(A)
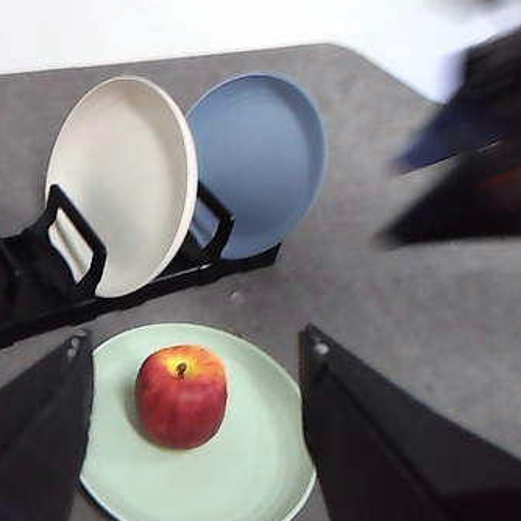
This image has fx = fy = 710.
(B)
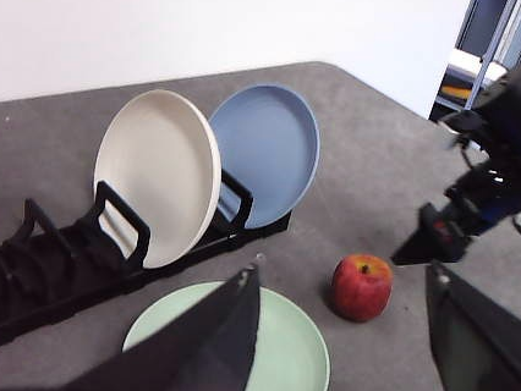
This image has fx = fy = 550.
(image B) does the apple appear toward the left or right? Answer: right
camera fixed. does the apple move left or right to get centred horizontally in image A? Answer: right
